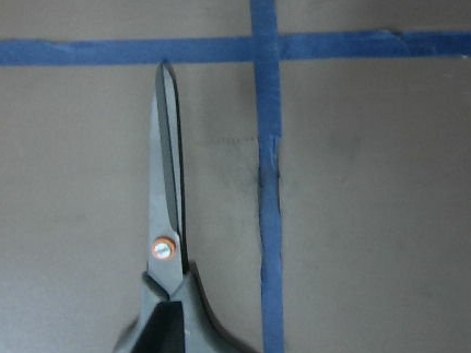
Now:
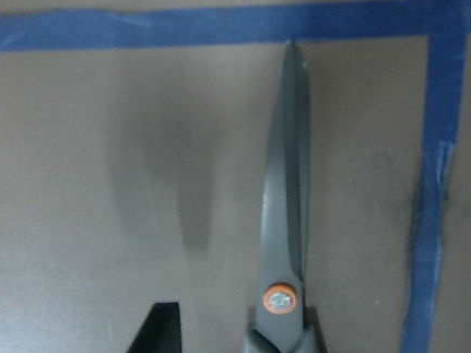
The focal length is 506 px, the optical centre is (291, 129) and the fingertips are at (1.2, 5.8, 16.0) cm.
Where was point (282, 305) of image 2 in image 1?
[165, 253]
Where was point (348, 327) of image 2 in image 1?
[220, 277]
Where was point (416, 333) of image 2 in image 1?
[271, 283]
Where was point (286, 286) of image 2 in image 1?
[167, 239]
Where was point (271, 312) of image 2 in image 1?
[157, 259]
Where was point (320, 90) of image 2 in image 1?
[186, 98]
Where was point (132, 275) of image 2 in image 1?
[62, 231]
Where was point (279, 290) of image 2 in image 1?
[162, 241]
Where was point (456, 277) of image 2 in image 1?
[293, 238]
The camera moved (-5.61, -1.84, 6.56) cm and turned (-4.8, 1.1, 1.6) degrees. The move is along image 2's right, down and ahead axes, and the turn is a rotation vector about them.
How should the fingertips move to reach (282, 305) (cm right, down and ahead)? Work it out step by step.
Same point in image 1: (165, 253)
Lens distortion: small
Corrected for the turn = (165, 253) rotated by (4.8, -1.1, -1.6) degrees = (160, 213)
Disparity in x = 160 - 282 = -122 px
Pixels from centre = 160 - 291 = -131 px
Depth = (focal length · move right - pixels from centre · move ahead) / disparity = (506 · (-5.61) - (-131) · 6.56) / (-122) = (-2838.66 - (-859.36)) / (-122) = -1979.3 / (-122) = 16.2 cm
Right of the camera = (x - centre x) · depth / focal length = (282 - 291) · 16.2 / 506 = -0.3 cm
Down from the camera = (y - centre y) · depth / focal length = (305 - 129) · 16.2 / 506 = 5.6 cm
From the fingertips = (right, down, depth) - fingertips = (-0.3, 5.6, 16.2) - (1.2, 5.8, 16.0) = (-1.5, -0.2, 0.2) cm
Between the fingers? yes
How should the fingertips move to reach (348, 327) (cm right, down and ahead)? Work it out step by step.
Same point in image 1: (220, 277)
Lens distortion: small
Corrected for the turn = (220, 277) rotated by (4.8, -1.1, -1.6) degrees = (215, 234)
Disparity in x = 215 - 348 = -133 px
Pixels from centre = 215 - 291 = -76 px
Depth = (focal length · move right - pixels from centre · move ahead) / disparity = (506 · (-5.61) - (-76) · 6.56) / (-133) = (-2838.66 - (-498.56)) / (-133) = -2340.1 / (-133) = 17.6 cm
Right of the camera = (x - centre x) · depth / focal length = (348 - 291) · 17.6 / 506 = 2.0 cm
Down from the camera = (y - centre y) · depth / focal length = (327 - 129) · 17.6 / 506 = 6.9 cm
From the fingertips = (right, down, depth) - fingertips = (2.0, 6.9, 17.6) - (1.2, 5.8, 16.0) = (0.8, 1.1, 1.6) cm
Between the fingers? maybe
